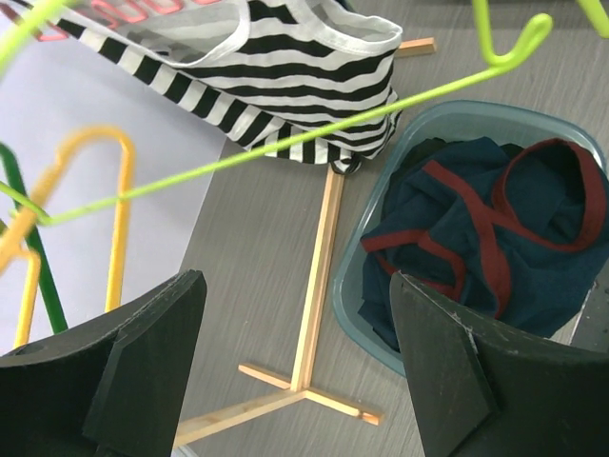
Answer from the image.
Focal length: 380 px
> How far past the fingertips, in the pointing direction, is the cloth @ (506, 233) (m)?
~0.170 m.
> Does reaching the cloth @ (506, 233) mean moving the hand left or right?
Right.
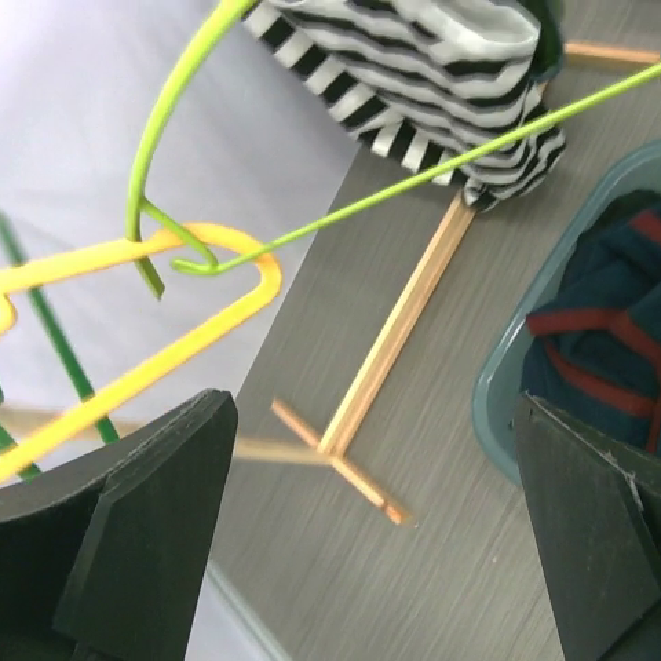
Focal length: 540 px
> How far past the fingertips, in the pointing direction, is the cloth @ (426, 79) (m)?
~0.346 m.
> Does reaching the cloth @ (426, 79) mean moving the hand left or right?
Right.
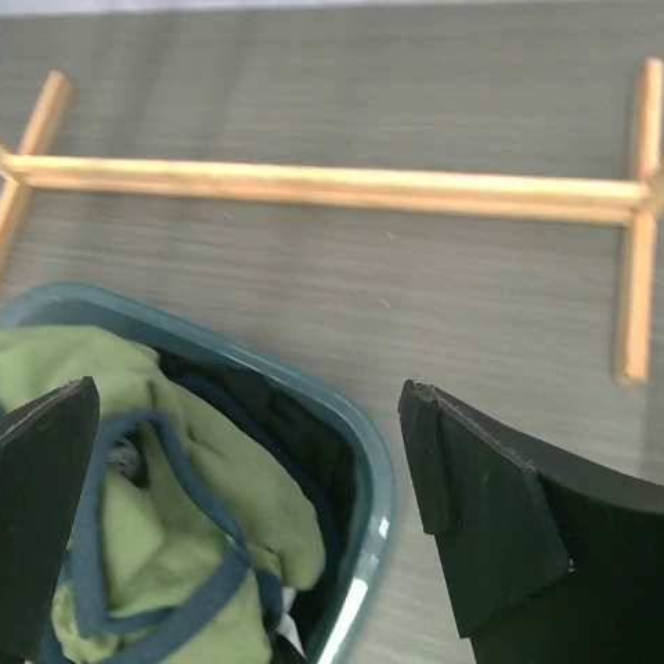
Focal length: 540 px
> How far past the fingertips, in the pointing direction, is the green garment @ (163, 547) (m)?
~0.009 m.
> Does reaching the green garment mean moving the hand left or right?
Left.
